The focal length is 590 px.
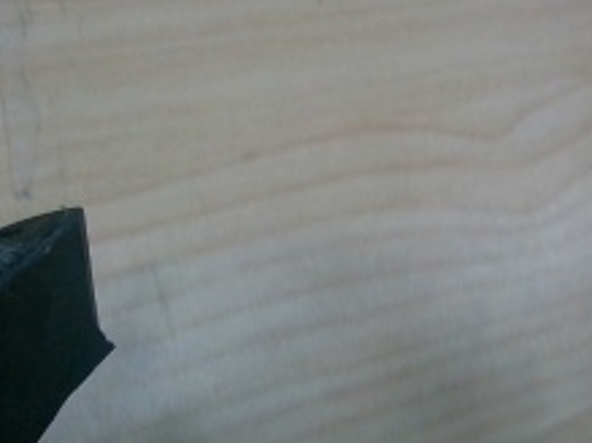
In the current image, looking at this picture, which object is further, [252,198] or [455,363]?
[252,198]

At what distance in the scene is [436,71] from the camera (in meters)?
0.174

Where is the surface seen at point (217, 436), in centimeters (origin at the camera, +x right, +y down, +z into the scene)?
(-1.5, 4.1, 11.3)

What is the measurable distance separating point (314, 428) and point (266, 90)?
3.71 inches

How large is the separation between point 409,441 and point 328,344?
2.5 cm

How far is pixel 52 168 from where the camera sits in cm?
14.9

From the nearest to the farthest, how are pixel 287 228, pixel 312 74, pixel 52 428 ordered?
pixel 52 428 < pixel 287 228 < pixel 312 74

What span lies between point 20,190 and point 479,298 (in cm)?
11.2

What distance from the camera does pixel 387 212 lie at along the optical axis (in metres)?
0.144

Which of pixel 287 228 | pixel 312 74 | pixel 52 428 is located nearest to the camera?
pixel 52 428

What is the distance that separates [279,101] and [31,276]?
10.2 centimetres

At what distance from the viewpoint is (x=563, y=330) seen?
127 mm

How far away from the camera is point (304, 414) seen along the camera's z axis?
116mm

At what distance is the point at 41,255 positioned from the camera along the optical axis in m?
0.077

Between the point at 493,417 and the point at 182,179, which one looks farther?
the point at 182,179

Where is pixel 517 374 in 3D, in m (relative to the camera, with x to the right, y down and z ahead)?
(0.047, 0.032, 0.121)

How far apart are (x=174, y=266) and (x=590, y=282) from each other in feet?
0.317

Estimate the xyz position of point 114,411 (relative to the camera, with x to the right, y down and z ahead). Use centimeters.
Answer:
(-3.5, 3.7, 11.6)

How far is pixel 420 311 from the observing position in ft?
0.423

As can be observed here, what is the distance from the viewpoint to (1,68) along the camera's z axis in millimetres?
169

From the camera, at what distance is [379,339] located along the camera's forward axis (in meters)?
0.125

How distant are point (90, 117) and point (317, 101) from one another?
6.1cm

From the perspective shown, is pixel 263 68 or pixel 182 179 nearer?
pixel 182 179
